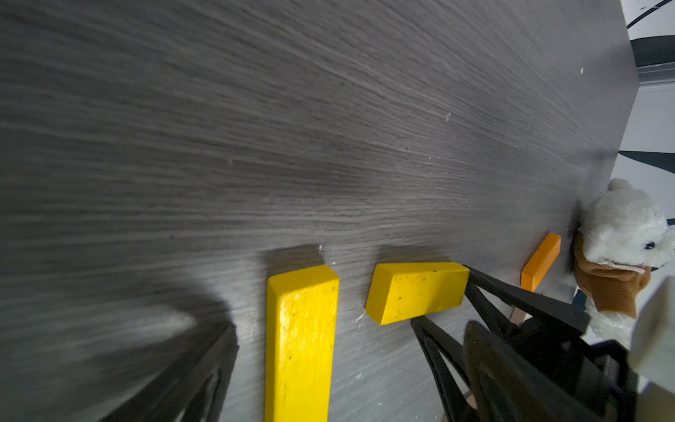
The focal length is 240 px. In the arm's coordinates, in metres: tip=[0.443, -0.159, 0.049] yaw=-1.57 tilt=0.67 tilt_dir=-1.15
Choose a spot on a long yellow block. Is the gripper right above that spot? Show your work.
Long yellow block: at (299, 339)
Going straight down, the gripper lands at: (325, 316)
Offset right in the picture ≈ -0.013 m
Offset up in the picture ≈ -0.005 m
Picture right, in the arm's axes = (cos(yaw), sin(yaw)) = (cos(-1.57), sin(-1.57)) = (0.001, -1.000)
Picture up, in the arm's axes = (-sin(yaw), cos(yaw)) = (1.000, 0.001)
Move = offset right × picture right + offset up × picture up = -0.013 × (0.001, -1.000) + (-0.005) × (1.000, 0.001) = (-0.005, 0.013) m
Goal = tip + move = (0.443, -0.159) + (-0.005, 0.013) = (0.438, -0.146) m
Distance to move = √((-0.005)² + 0.013²) = 0.014 m
Lined up (within 0.02 m)? 0.014 < 0.02, so yes
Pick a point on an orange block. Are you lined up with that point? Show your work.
Orange block: at (540, 261)
Going straight down, the gripper lands at: (325, 316)
Offset right in the picture ≈ 0.326 m
Offset up in the picture ≈ -0.065 m (measured in the arm's xy plane; from this camera angle, the point appears above the landing spot)
Picture right, in the arm's axes = (cos(yaw), sin(yaw)) = (cos(-1.57), sin(-1.57)) = (0.001, -1.000)
Picture up, in the arm's axes = (-sin(yaw), cos(yaw)) = (1.000, 0.001)
Move = offset right × picture right + offset up × picture up = 0.326 × (0.001, -1.000) + (-0.065) × (1.000, 0.001) = (-0.065, -0.326) m
Goal = tip + move = (0.443, -0.159) + (-0.065, -0.326) = (0.378, -0.485) m
Distance to move = √((-0.065)² + (-0.326)²) = 0.332 m
Lined up (within 0.02 m)? 0.332 ≥ 0.02, so no
